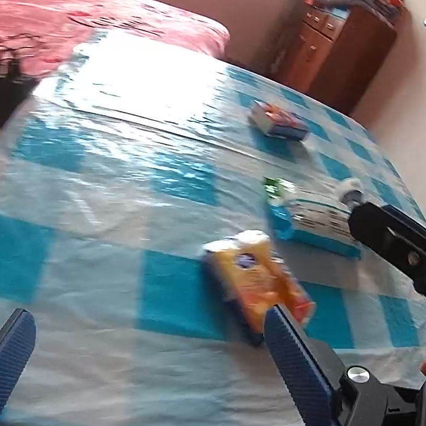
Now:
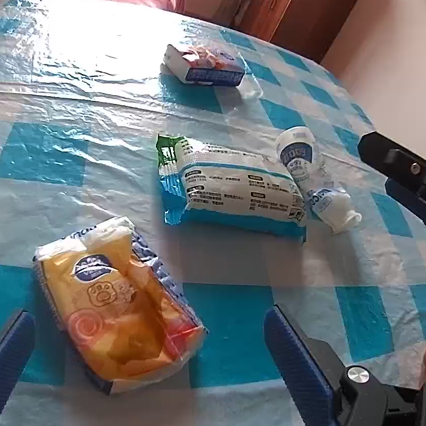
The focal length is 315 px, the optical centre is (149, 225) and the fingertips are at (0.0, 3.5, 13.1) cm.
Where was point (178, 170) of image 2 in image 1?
[283, 202]
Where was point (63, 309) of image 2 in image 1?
[234, 286]
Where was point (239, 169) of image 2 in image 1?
[323, 206]
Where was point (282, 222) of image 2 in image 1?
[347, 245]
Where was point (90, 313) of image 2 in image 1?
[251, 289]
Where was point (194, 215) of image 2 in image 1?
[297, 234]
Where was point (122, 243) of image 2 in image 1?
[263, 246]
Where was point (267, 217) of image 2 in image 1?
[338, 241]
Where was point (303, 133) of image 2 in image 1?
[357, 183]
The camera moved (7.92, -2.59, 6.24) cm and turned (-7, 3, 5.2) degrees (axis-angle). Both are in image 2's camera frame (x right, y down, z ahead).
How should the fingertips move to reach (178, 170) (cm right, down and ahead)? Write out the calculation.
Match in image 1: (283, 202)
Lens distortion: too large to triangulate
Estimated depth ~ 18.8 cm
Right of the camera = (x - centre x) * depth / focal length = (178 - 149) * 18.8 / 315 = 1.7 cm
Down from the camera = (y - centre y) * depth / focal length = (170 - 225) * 18.8 / 315 = -3.3 cm
Offset = (right, down, depth) - fingertips = (1.7, -3.3, 18.8) - (0.0, 3.5, 13.1) = (1.7, -6.8, 5.7) cm
Is that point where the fingertips would close? no
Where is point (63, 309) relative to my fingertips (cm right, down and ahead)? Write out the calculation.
Match in image 1: (234, 286)
Lens distortion: small
Without the rotation = (234, 286) rotated by (7, -3, -5.2) degrees = (219, 239)
Disparity in x = 219 - 63 = 156 px
Pixels from centre = 219 - 149 = 70 px
Depth = (focal length * move right - pixels from centre * move ahead) / disparity = (315 * 7.92 - 70 * 6.24) / 156 = (2494.8 - 436.8) / 156 = 2058 / 156 = 13.2 cm
Right of the camera ~ -3.8 cm
Down from the camera ~ 3.7 cm
Offset = (right, down, depth) - fingertips = (-3.8, 3.7, 13.2) - (0.0, 3.5, 13.1) = (-3.8, 0.2, 0.1) cm
Is that point where the fingertips would close? maybe
